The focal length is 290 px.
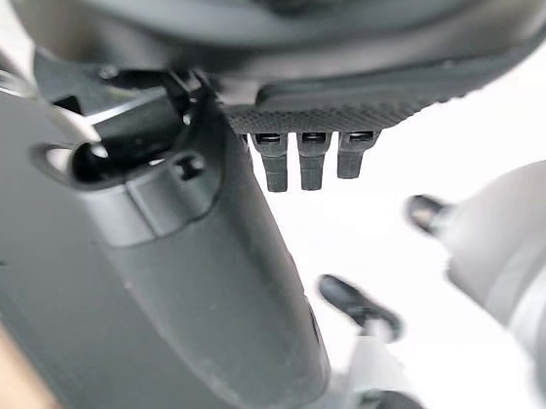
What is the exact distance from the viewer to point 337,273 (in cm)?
62.4

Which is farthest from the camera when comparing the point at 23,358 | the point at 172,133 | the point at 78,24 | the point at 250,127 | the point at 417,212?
the point at 417,212

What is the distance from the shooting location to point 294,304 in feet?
0.247

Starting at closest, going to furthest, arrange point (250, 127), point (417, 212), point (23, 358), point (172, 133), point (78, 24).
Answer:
point (78, 24), point (172, 133), point (250, 127), point (23, 358), point (417, 212)

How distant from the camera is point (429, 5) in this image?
42 millimetres

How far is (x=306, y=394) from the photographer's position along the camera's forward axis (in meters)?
0.082

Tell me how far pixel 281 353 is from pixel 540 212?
0.489 ft

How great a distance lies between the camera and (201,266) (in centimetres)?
6.1

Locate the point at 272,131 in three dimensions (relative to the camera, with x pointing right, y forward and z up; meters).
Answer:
(0.000, 0.094, 0.023)

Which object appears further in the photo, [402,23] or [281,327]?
[281,327]

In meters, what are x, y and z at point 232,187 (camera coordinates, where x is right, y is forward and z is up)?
(-0.009, 0.061, 0.004)

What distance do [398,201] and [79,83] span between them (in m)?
0.601

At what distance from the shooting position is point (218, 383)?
7.3 centimetres

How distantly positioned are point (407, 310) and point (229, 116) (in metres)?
0.624

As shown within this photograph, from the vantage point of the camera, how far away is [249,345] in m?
0.070

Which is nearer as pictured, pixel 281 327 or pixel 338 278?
pixel 281 327

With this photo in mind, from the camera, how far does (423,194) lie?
1.874 feet

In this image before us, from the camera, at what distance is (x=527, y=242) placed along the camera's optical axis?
13.9 cm

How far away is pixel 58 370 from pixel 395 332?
57.1cm

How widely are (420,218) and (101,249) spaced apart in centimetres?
60.3

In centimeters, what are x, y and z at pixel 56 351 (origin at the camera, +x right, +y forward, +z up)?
(-27.4, 36.0, -18.5)

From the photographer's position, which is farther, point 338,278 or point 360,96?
point 338,278
